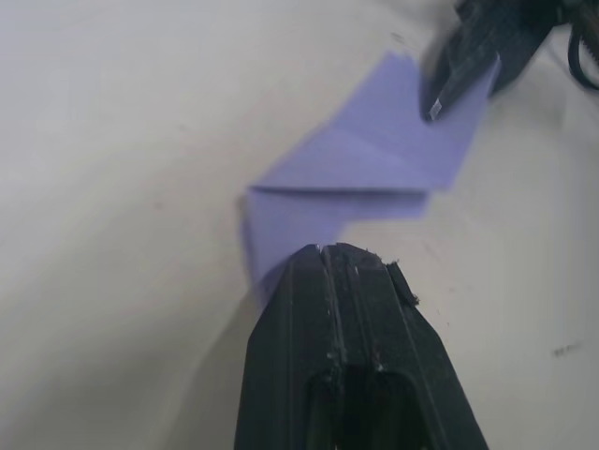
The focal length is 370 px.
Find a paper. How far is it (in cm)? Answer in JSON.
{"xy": [372, 164], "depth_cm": 12.9}
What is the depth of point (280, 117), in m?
0.13
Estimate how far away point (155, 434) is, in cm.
8.1
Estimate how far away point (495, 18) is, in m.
0.15
